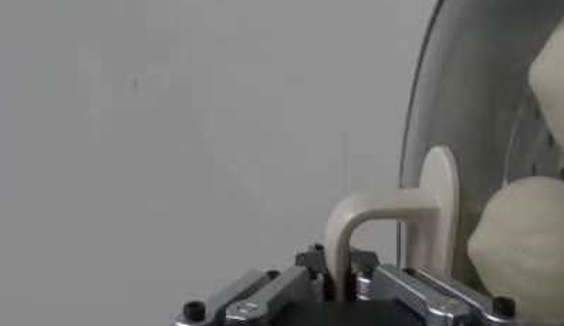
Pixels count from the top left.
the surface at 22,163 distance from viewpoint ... 49.2 centimetres.
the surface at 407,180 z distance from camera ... 30.8 centimetres.
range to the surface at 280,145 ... 48.8 centimetres.
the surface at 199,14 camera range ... 48.1 centimetres.
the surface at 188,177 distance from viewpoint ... 48.9 centimetres.
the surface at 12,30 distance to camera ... 48.4 centimetres.
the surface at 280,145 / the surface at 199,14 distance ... 15.8 centimetres.
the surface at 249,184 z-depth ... 49.0 centimetres.
